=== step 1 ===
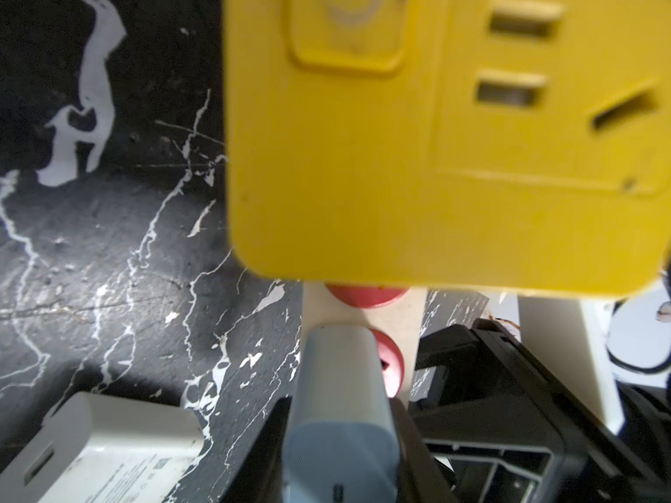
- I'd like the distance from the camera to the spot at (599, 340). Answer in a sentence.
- The scene depth at the spot at (599, 340) is 0.102 m.
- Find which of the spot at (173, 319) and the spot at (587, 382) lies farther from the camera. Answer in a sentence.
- Between the spot at (173, 319) and the spot at (587, 382), the object deeper in the scene is the spot at (173, 319).
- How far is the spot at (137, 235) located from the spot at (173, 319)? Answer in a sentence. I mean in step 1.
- In the real scene, the spot at (137, 235) and the spot at (173, 319) are separated by 0.043 m, point to point.
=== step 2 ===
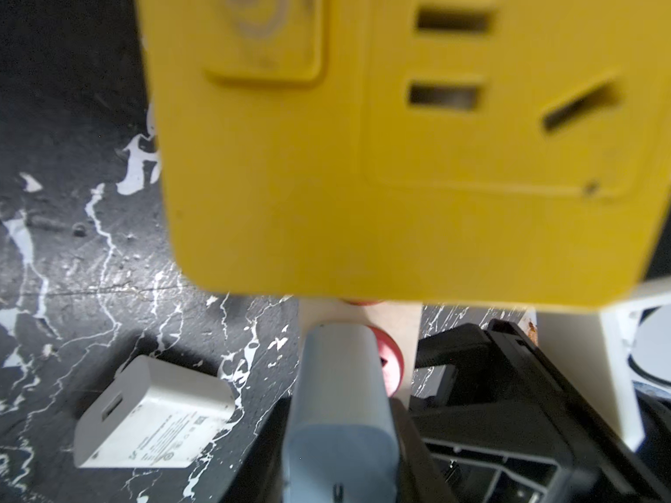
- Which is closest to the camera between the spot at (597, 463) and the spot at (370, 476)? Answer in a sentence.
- The spot at (597, 463) and the spot at (370, 476) differ in depth, and the closer of them is the spot at (370, 476).
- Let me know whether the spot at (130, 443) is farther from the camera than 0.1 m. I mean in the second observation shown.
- Yep.
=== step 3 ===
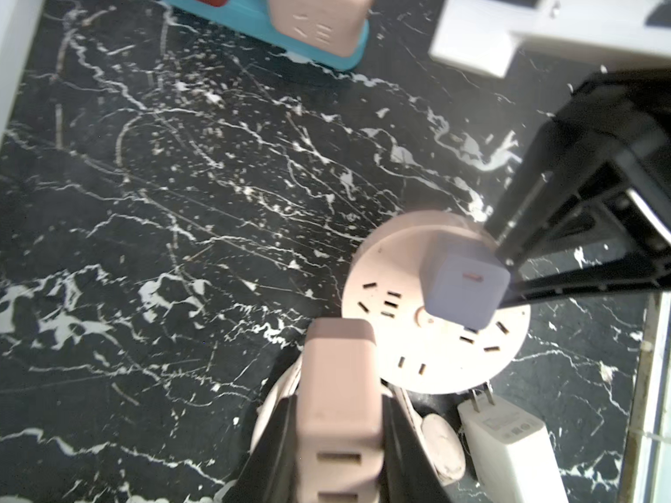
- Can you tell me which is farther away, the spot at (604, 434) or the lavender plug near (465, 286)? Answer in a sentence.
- Ranking the spot at (604, 434) and the lavender plug near (465, 286) by depth, the farther comes out as the spot at (604, 434).
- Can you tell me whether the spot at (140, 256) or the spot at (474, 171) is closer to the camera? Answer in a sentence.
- The nearer to the camera, of the spot at (140, 256) and the spot at (474, 171), is the spot at (140, 256).
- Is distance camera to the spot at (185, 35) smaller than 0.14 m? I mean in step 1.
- Yep.
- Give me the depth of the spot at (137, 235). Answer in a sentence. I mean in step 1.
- The distance from the camera to the spot at (137, 235) is 0.114 m.
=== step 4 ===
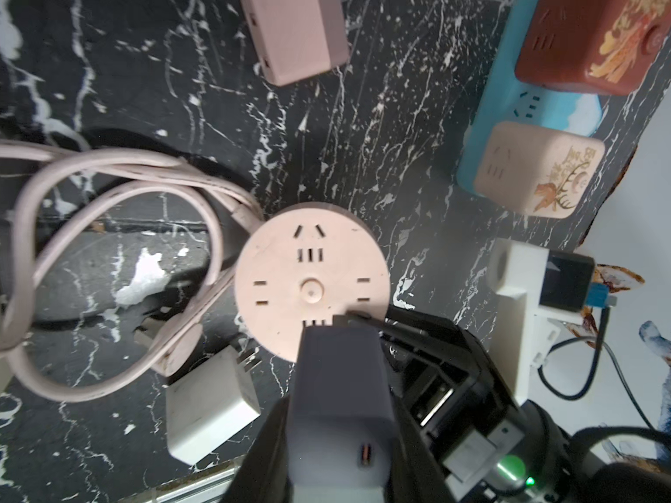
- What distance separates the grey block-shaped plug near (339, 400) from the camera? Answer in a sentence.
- From where the picture was taken, the grey block-shaped plug near (339, 400) is about 0.075 m away.
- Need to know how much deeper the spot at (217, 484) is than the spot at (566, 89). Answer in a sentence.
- The distance from the camera to the spot at (217, 484) minus the distance to the spot at (566, 89) comes out to 0.119 m.
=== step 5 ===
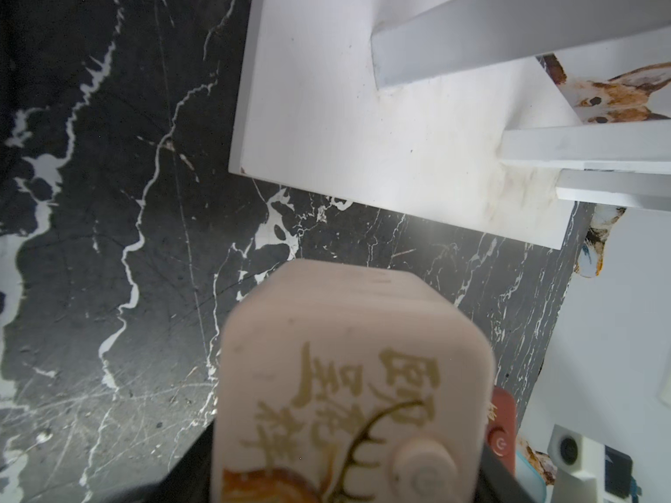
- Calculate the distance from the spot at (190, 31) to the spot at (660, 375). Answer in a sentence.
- The 3D distance between the spot at (190, 31) and the spot at (660, 375) comes to 0.749 m.
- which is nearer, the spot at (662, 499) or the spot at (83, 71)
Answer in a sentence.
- Comparing the spot at (662, 499) and the spot at (83, 71), the smaller distance from the camera belongs to the spot at (83, 71).
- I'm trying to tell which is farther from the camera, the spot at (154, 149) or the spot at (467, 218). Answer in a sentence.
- Of the spot at (154, 149) and the spot at (467, 218), the one with the larger depth is the spot at (467, 218).
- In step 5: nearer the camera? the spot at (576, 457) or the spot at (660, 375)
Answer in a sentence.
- Between the spot at (576, 457) and the spot at (660, 375), the one more in the foreground is the spot at (576, 457).
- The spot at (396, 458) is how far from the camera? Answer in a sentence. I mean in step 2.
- Looking through the camera, the spot at (396, 458) is about 0.067 m away.
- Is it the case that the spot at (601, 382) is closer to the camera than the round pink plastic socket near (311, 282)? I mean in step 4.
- Nope.
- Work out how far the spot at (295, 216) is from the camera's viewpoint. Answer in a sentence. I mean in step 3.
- The picture puts the spot at (295, 216) at a depth of 0.207 m.
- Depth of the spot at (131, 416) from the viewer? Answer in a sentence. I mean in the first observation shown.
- From the lens, the spot at (131, 416) is about 0.129 m away.
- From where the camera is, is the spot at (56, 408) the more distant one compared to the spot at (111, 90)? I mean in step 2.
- Yep.
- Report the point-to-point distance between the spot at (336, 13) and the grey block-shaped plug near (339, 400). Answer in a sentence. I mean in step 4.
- The direct distance between the spot at (336, 13) and the grey block-shaped plug near (339, 400) works out to 0.167 m.
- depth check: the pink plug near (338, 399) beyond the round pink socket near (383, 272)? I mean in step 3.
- Nope.
